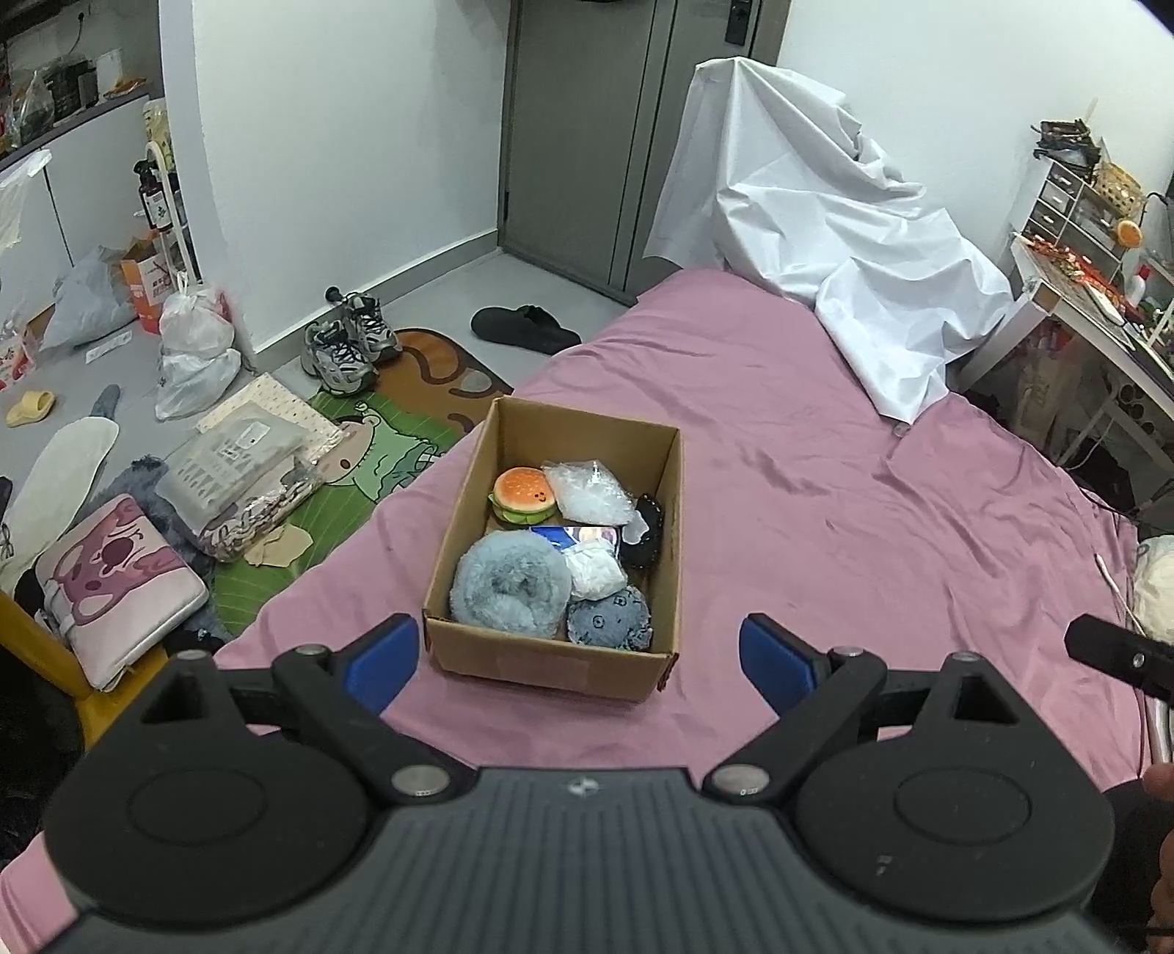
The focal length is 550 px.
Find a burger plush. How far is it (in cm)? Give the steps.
Position in the image: (523, 494)
Endpoints: (490, 504), (551, 489)
Size in pixels = sqrt((551 - 490)^2 + (504 - 489)^2) = 63 px
Physical size: about 5.0 cm
Depth = focal length * physical size / size in pixels = 550 * 5.0 / 63 = 43.7 cm
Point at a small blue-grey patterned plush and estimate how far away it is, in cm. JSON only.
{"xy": [611, 618], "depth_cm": 38.4}
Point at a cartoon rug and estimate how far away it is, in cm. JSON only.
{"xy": [382, 448], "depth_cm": 107.8}
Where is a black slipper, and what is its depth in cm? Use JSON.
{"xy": [525, 329], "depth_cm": 130.8}
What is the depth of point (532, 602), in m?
0.36
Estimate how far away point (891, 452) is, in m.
0.56
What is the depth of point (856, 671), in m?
0.09
